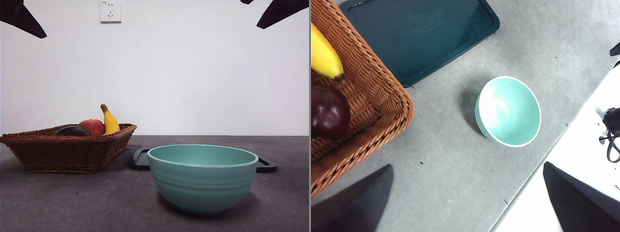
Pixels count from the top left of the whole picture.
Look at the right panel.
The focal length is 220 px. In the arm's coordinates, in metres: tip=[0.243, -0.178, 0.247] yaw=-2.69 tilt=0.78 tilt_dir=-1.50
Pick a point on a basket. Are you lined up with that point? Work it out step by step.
Basket: at (374, 111)
Spot straight below the gripper: (417, 186)
Offset right in the picture ~ -0.072 m
Offset up in the picture ~ 0.102 m
Picture right, in the arm's axes = (cos(yaw), sin(yaw)) = (cos(-2.69), sin(-2.69)) = (-0.900, -0.436)
Picture up, in the arm's axes = (-sin(yaw), cos(yaw)) = (0.436, -0.900)
Move = offset right * picture right + offset up * picture up = -0.072 * (-0.900, -0.436) + 0.102 * (0.436, -0.900) = (0.109, -0.060) m
Target = tip + move = (0.243, -0.178) + (0.109, -0.060) = (0.352, -0.238) m
Distance to move = sqrt(0.109**2 + (-0.060)**2) = 0.124 m
Lined up (within 0.02 m)? 0.124 >= 0.02, so no
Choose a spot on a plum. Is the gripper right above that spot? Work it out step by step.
Plum: at (328, 113)
Spot straight below the gripper: (417, 186)
Offset right in the picture ~ -0.113 m
Offset up in the picture ~ 0.072 m
Picture right, in the arm's axes = (cos(yaw), sin(yaw)) = (cos(-2.69), sin(-2.69)) = (-0.900, -0.436)
Picture up, in the arm's axes = (-sin(yaw), cos(yaw)) = (0.436, -0.900)
Move = offset right * picture right + offset up * picture up = -0.113 * (-0.900, -0.436) + 0.072 * (0.436, -0.900) = (0.133, -0.016) m
Target = tip + move = (0.243, -0.178) + (0.133, -0.016) = (0.376, -0.194) m
Distance to move = sqrt(0.133**2 + (-0.016)**2) = 0.134 m
Lined up (within 0.02 m)? 0.134 >= 0.02, so no
